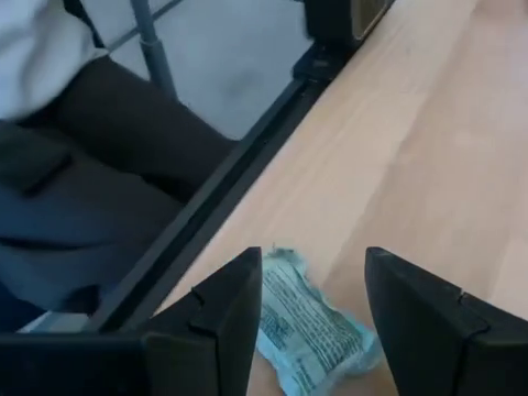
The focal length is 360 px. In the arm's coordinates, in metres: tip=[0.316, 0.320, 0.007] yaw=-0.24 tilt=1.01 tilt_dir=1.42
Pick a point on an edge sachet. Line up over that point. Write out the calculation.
Edge sachet: at (311, 326)
Spot straight below the gripper: (316, 279)
Error right in the picture ≈ -0.002 m
Error up in the picture ≈ -0.017 m
Picture right, in the arm's axes = (cos(yaw), sin(yaw)) = (cos(-0.24), sin(-0.24)) = (0.971, -0.238)
Picture up, in the arm's axes = (-sin(yaw), cos(yaw)) = (0.238, 0.971)
Move = error right · picture right + error up · picture up = -0.002 · (0.971, -0.238) + (-0.017) · (0.238, 0.971) = (-0.006, -0.016) m
New position = tip + move = (0.316, 0.320) + (-0.006, -0.016) = (0.310, 0.304) m
Distance to move = √((-0.006)² + (-0.016)²) = 0.017 m
Lined up already (within 0.02 m)? 0.017 < 0.02, so yes
